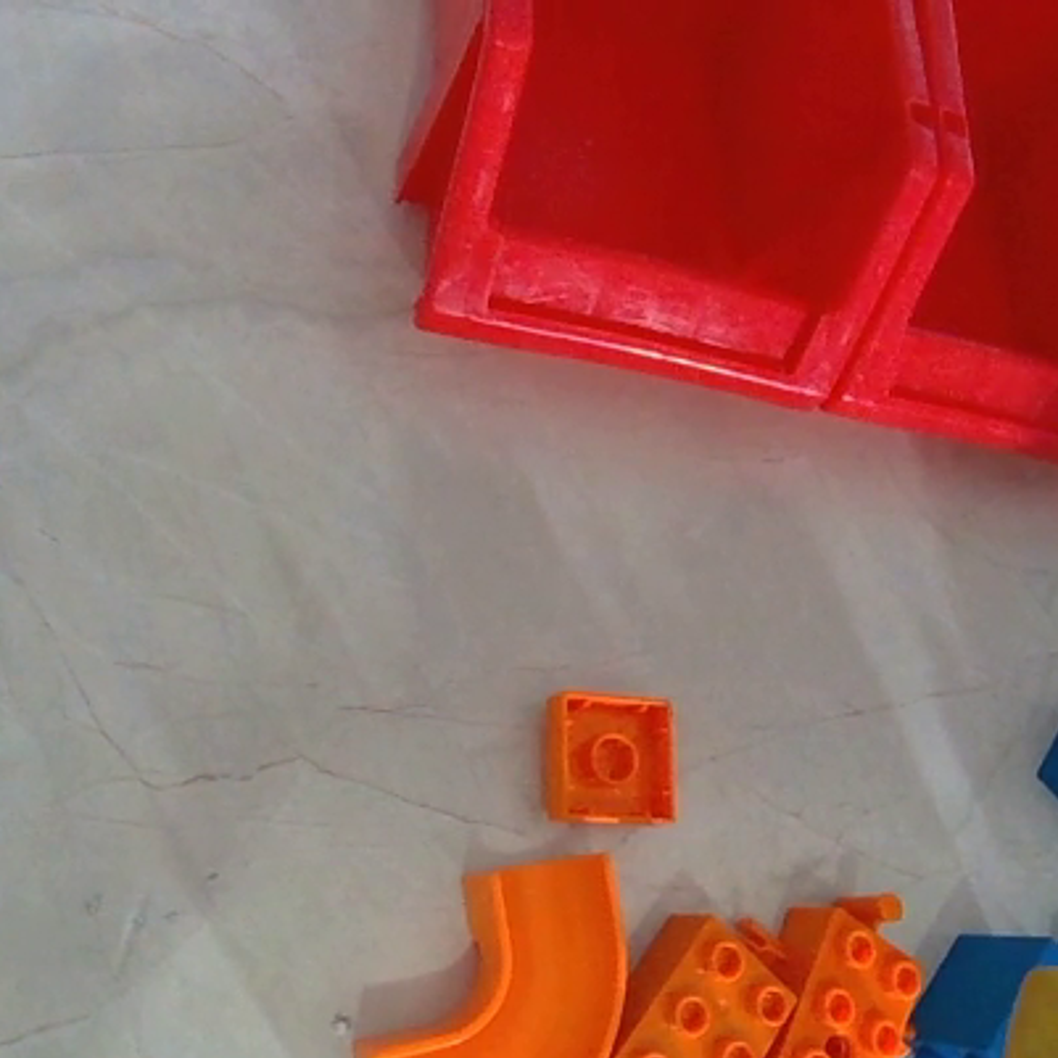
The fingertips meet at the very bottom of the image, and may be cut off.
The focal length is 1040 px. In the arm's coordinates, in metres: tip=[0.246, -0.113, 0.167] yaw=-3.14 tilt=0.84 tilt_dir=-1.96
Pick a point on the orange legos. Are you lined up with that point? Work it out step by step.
Orange legos: pixel (734, 1030)
Where the gripper would land if lowered straight down: (216, 990)
Gap right in the picture ≈ 0.119 m
Gap up in the picture ≈ -0.010 m
Picture right, in the arm's axes = (cos(yaw), sin(yaw)) = (cos(-3.14), sin(-3.14)) = (-1.000, -0.002)
Picture up, in the arm's axes = (-sin(yaw), cos(yaw)) = (0.002, -1.000)
Move = gap right × picture right + gap up × picture up = 0.119 × (-1.000, -0.002) + (-0.010) × (0.002, -1.000) = (-0.119, 0.010) m
Goal = tip + move = (0.246, -0.113) + (-0.119, 0.010) = (0.127, -0.103) m
Distance to move = √((-0.119)² + 0.010²) = 0.119 m
Lined up (within 0.02 m)? 0.119 ≥ 0.02, so no
